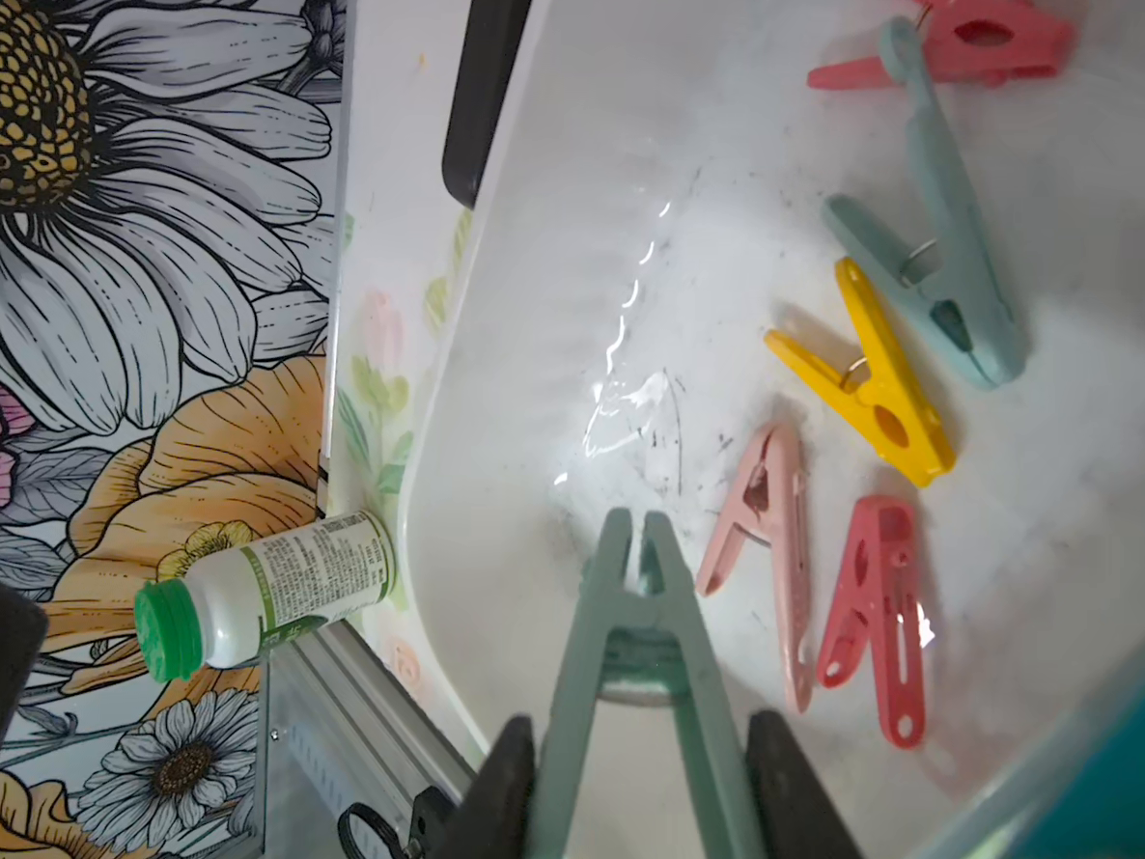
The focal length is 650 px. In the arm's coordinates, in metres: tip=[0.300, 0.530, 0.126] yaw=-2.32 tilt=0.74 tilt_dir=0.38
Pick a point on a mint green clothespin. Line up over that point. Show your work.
Mint green clothespin: pixel (637, 667)
Where the gripper would land: (886, 522)
Offset right in the image ≈ -0.005 m
Offset up in the image ≈ 0.006 m (as if seen from straight overhead; perspective puts the point's pixel below the landing spot)
Image right, in the arm's axes = (cos(yaw), sin(yaw)) = (cos(-2.32), sin(-2.32)) = (-0.681, -0.732)
Image up, in the arm's axes = (-sin(yaw), cos(yaw)) = (0.732, -0.681)
Move = offset right × image right + offset up × image up = -0.005 × (-0.681, -0.732) + 0.006 × (0.732, -0.681) = (0.008, 0.000) m
Target = tip + move = (0.300, 0.530) + (0.008, 0.000) = (0.308, 0.530) m
Distance to move = √(0.008² + 0.000²) = 0.008 m
Lined up before moving (within 0.02 m)? 0.008 < 0.02, so yes
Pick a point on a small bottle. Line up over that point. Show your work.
Small bottle: pixel (272, 587)
Where the gripper would land: (886, 522)
Offset right in the image ≈ -0.259 m
Offset up in the image ≈ -0.080 m
Image right, in the arm's axes = (cos(yaw), sin(yaw)) = (cos(-2.32), sin(-2.32)) = (-0.681, -0.732)
Image up, in the arm's axes = (-sin(yaw), cos(yaw)) = (0.732, -0.681)
Move = offset right × image right + offset up × image up = -0.259 × (-0.681, -0.732) + (-0.080) × (0.732, -0.681) = (0.118, 0.244) m
Target = tip + move = (0.300, 0.530) + (0.118, 0.244) = (0.418, 0.774) m
Distance to move = √(0.118² + 0.244²) = 0.271 m
Lined up before moving (within 0.02 m)? 0.271 ≥ 0.02, so no
